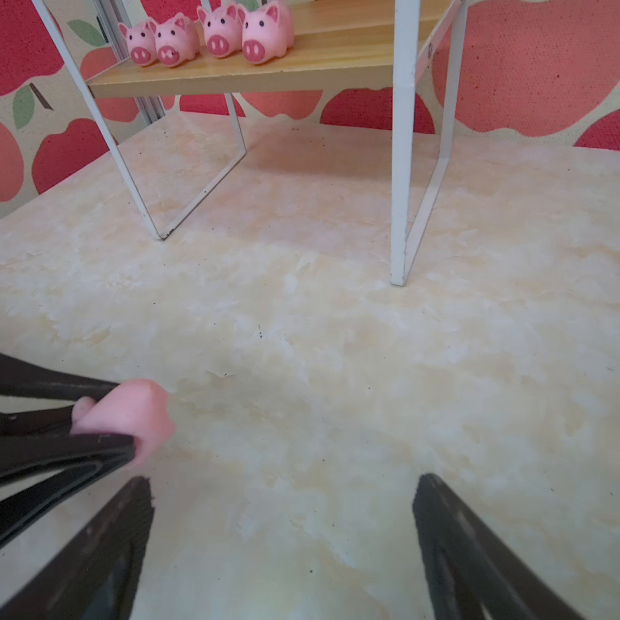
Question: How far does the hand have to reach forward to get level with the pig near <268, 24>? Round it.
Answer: 21 cm ahead.

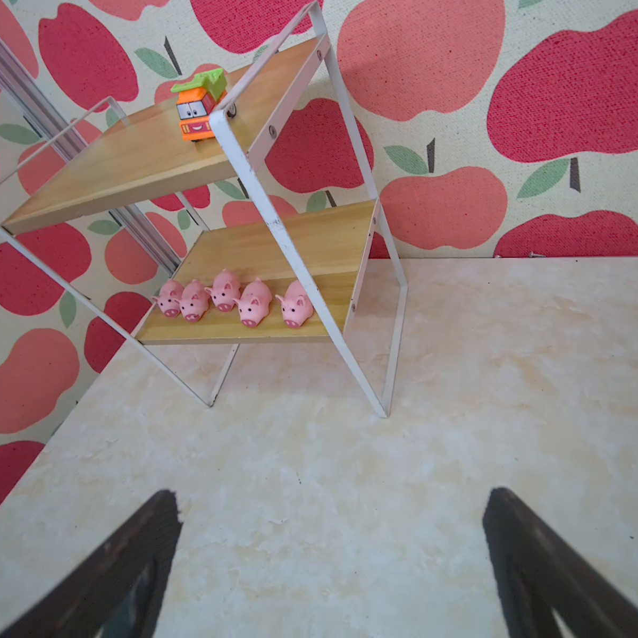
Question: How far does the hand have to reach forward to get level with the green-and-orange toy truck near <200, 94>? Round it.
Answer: 21 cm ahead.

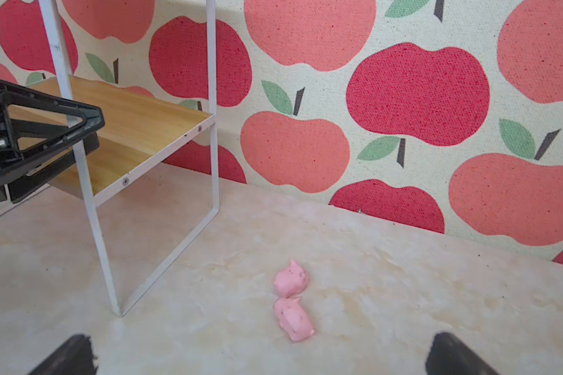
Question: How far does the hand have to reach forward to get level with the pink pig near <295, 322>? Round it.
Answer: 20 cm ahead.

